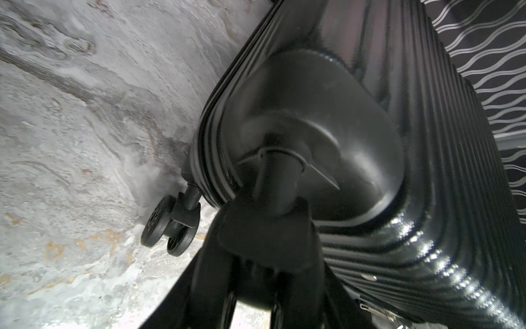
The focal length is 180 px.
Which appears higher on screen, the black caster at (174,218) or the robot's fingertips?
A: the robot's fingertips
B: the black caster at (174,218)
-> B
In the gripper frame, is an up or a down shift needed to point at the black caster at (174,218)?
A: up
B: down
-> B
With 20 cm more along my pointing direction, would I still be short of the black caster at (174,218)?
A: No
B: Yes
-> A
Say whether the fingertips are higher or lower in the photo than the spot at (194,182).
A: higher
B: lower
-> B
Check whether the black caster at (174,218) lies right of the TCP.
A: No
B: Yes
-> A
